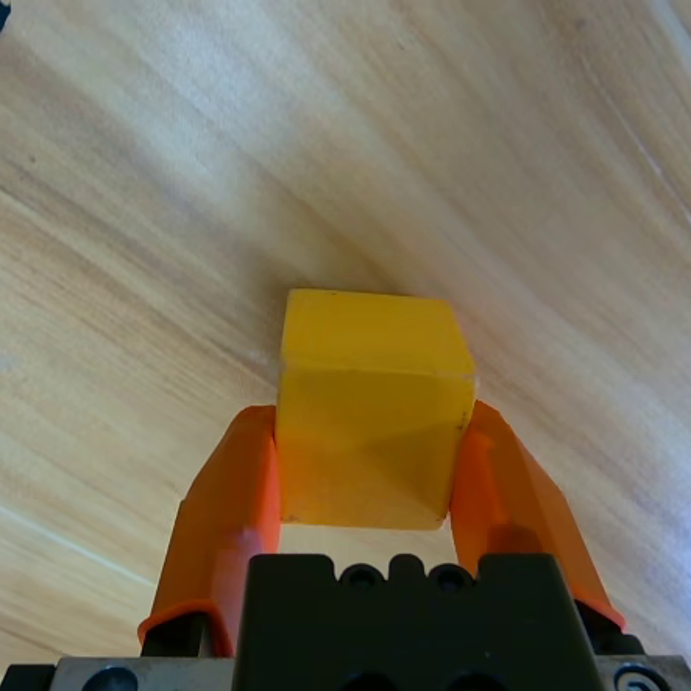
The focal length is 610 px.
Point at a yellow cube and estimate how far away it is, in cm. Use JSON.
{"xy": [376, 390], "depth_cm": 12.0}
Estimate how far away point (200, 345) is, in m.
0.161
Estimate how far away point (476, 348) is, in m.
0.163
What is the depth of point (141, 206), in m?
0.140
